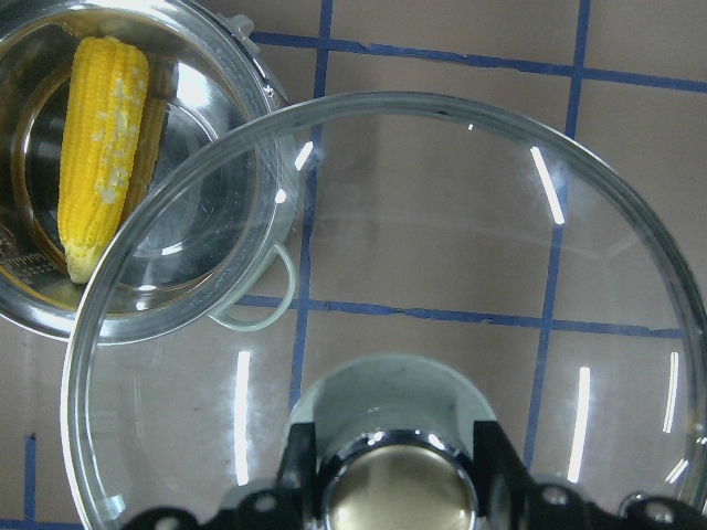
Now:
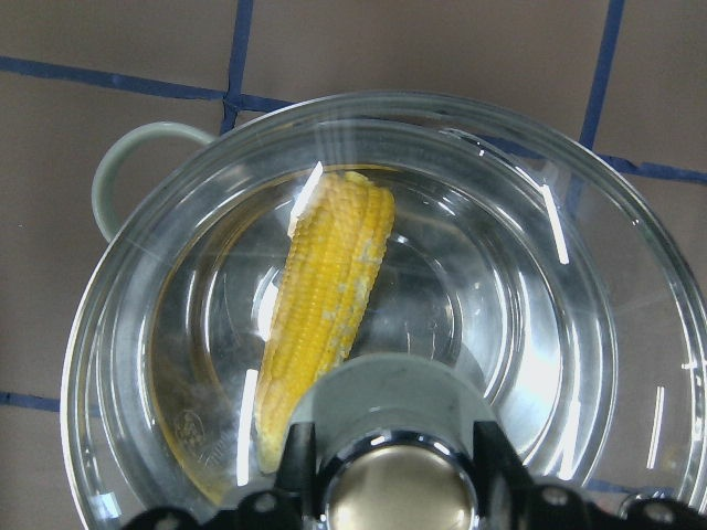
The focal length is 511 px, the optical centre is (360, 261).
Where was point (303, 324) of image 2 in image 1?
[78, 146]
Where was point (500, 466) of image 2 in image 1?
on the gripper
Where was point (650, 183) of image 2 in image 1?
[377, 60]
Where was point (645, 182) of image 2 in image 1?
[373, 59]
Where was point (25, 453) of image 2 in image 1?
out of view
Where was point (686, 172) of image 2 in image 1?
[404, 49]
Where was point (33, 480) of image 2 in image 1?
out of view
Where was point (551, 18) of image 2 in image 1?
out of view
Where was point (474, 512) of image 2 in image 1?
moved
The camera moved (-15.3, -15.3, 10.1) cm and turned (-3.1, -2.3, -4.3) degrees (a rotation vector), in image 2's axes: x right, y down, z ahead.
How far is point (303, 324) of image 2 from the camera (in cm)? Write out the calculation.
In image 1: (78, 146)
Lens distortion: small
Corrected for the turn = (78, 146) rotated by (3.1, 2.3, 4.3) degrees = (111, 99)
Parallax in y = 99 − 324 = -225 px
Pixels from centre = 99 − 261 = -162 px
Depth = (focal length × move down − pixels from centre × move ahead) / parallax = (511 × (-15.3) − (-162) × 10.1) / (-225) = (-7818.3 − (-1636.2)) / (-225) = -6182.1 / (-225) = 27.5 cm
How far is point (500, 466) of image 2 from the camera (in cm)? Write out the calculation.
In image 1: it moves with the camera, so can't triangulate
Estimated depth ≈ 12.7 cm
